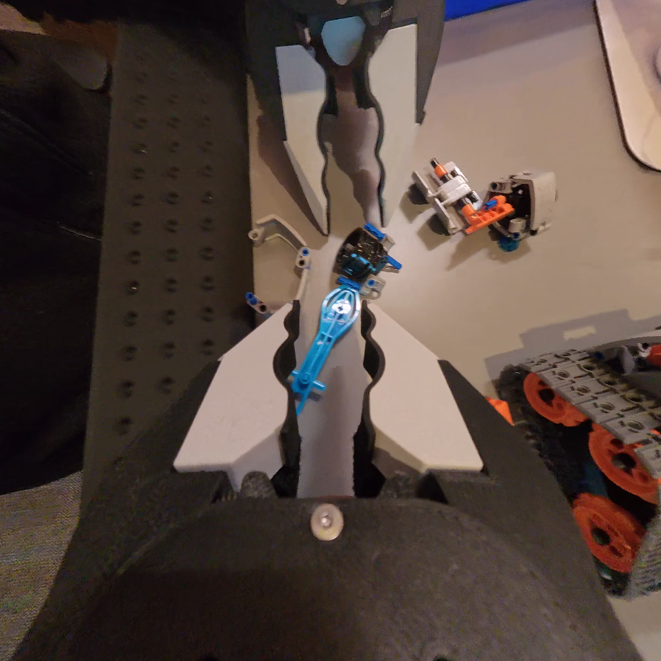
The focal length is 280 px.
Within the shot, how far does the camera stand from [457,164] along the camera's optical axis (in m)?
0.237

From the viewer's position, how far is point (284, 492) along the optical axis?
175 mm

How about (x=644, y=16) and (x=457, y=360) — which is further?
(x=644, y=16)

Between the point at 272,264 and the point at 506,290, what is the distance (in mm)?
182

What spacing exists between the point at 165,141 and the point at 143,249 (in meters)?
0.087

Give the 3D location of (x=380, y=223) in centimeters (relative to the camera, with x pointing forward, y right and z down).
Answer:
(22.2, 4.0, -8.5)

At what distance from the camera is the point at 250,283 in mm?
198

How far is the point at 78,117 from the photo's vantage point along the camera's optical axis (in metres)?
0.203

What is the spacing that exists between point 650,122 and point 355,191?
28.4 centimetres

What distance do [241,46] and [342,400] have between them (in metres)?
0.307

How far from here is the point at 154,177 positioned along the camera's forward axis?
19.7 cm

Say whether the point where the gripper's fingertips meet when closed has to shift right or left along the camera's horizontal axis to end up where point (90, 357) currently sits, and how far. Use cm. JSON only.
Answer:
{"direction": "left", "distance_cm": 16.8}

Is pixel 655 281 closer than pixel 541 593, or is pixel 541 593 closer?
pixel 541 593

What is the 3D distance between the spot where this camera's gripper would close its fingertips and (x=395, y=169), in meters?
0.099

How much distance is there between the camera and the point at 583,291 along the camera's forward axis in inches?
8.57

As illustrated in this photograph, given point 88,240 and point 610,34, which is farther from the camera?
point 610,34

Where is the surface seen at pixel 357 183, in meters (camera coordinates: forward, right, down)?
(0.229, 0.023, -0.121)

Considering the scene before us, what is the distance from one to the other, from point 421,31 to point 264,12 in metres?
0.079

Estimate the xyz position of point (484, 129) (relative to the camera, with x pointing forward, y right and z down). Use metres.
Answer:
(0.247, 0.137, -0.179)

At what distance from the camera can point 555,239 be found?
227 mm

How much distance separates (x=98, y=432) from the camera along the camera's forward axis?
161 millimetres

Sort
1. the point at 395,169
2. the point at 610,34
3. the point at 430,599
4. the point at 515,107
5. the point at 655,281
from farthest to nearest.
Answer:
the point at 610,34
the point at 515,107
the point at 655,281
the point at 395,169
the point at 430,599

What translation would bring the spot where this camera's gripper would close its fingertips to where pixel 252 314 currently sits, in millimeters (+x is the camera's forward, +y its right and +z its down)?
(39, -55, 4)

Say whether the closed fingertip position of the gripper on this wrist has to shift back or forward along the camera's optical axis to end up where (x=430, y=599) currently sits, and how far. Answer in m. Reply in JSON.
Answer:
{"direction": "back", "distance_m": 0.111}

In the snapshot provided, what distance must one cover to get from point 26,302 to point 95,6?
27.0cm

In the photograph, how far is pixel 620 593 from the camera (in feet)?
0.464

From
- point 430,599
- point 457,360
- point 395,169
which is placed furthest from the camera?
point 457,360
